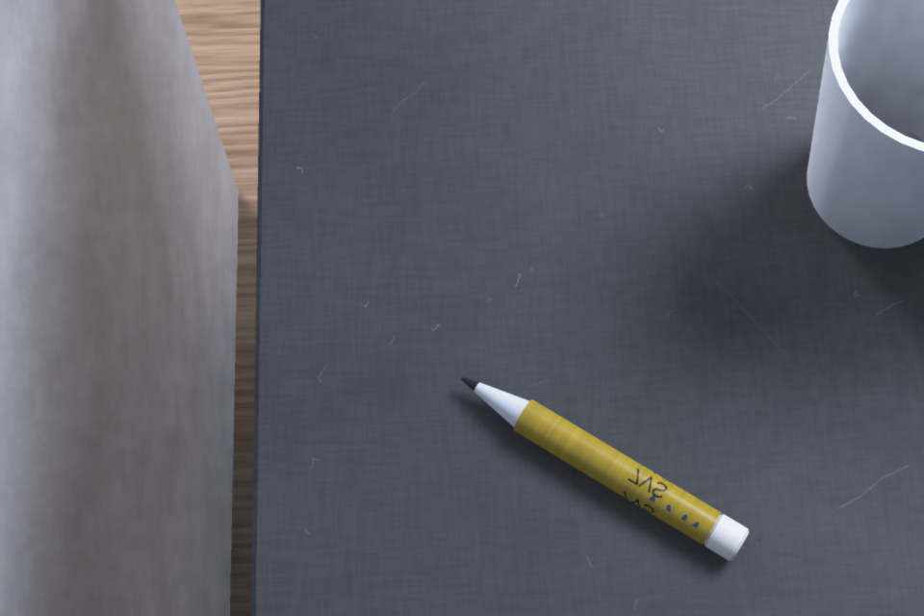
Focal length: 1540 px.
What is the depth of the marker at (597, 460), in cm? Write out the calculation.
Actual size ≈ 12.0 cm
Endpoints: (461, 378), (740, 545)
Size in pixels = √((740 − 461)² + (545 − 378)²) = 325 px
Depth = focal length × actual size / size in pixels = 1540 × 12.0 / 325 = 56.9 cm
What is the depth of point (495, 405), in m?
0.576
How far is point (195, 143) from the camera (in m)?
1.322
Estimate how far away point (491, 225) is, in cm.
61.4
